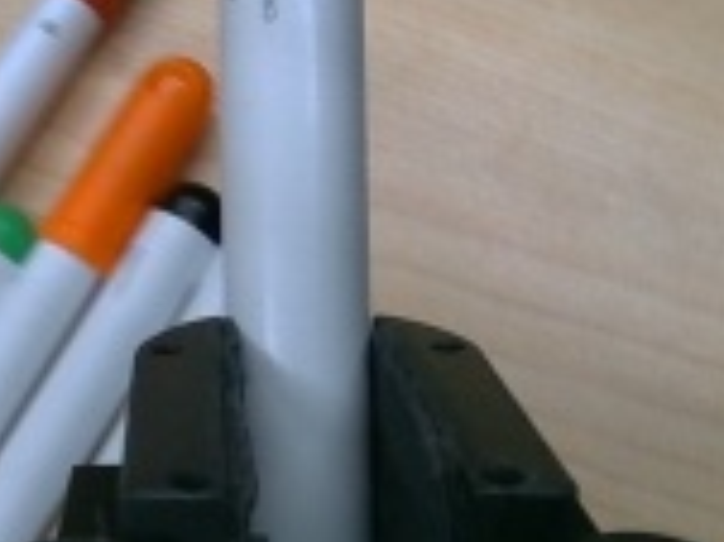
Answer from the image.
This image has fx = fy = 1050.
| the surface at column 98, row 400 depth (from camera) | 19 cm |
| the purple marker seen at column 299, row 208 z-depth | 11 cm |
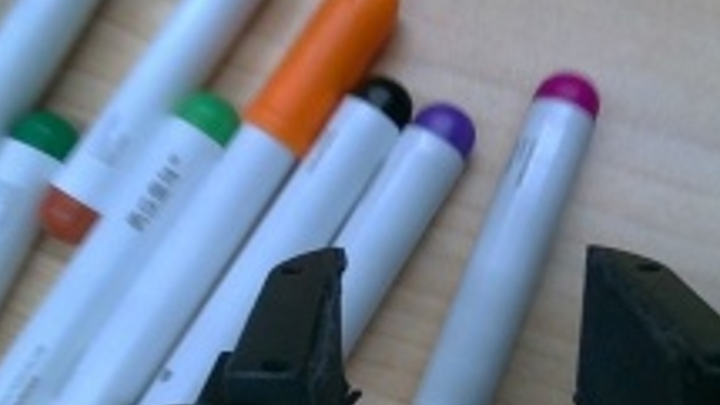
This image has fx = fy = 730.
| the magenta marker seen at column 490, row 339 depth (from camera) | 14 cm |
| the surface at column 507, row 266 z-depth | 15 cm |
